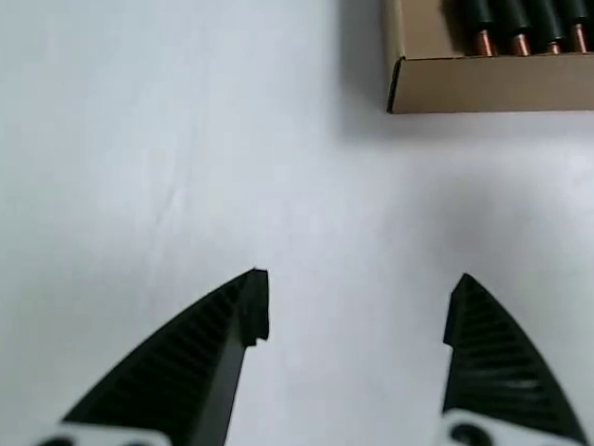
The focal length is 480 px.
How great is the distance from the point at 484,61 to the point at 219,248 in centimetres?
17.4

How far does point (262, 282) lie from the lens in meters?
0.124

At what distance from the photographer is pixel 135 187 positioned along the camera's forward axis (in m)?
0.290

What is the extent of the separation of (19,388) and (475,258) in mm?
251

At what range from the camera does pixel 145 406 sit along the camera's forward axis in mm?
85

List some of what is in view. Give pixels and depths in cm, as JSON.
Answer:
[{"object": "white counter", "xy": [165, 122], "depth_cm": 30.7}]

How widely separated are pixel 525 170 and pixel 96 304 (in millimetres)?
254

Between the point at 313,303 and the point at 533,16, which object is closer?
the point at 313,303

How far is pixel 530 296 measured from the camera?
24.8 centimetres

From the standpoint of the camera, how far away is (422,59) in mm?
248

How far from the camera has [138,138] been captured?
30.4 cm

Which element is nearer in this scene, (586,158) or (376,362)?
(376,362)

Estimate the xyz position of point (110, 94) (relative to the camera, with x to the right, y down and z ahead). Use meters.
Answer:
(-0.126, -0.087, 0.319)

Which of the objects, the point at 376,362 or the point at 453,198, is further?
the point at 453,198

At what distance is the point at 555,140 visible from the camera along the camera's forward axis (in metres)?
0.280

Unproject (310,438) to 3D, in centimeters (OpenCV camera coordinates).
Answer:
(0.7, 10.3, 23.1)

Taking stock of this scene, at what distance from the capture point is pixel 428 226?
10.50 inches

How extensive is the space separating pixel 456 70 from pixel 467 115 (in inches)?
1.72
